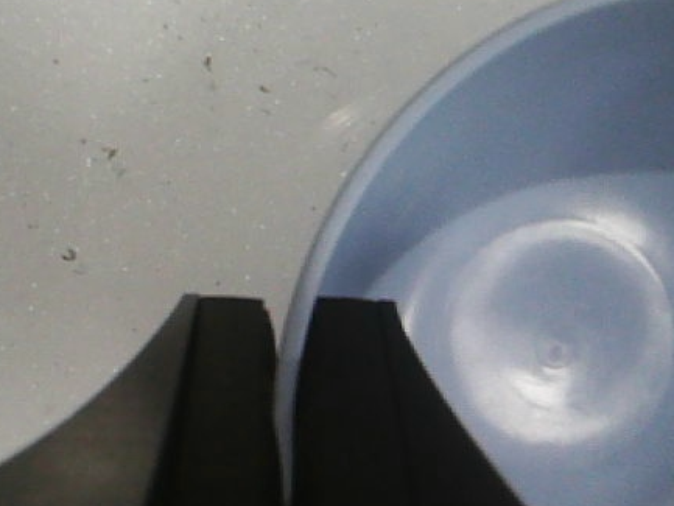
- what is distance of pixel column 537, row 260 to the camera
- 6.6 in
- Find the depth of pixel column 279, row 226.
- 6.4 in
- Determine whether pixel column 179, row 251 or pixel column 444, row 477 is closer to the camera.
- Pixel column 444, row 477
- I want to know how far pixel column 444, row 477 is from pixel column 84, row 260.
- 4.0 in
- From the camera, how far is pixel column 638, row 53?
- 5.3 in
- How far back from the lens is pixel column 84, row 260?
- 6.2 in
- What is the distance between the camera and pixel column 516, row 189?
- 6.3 in
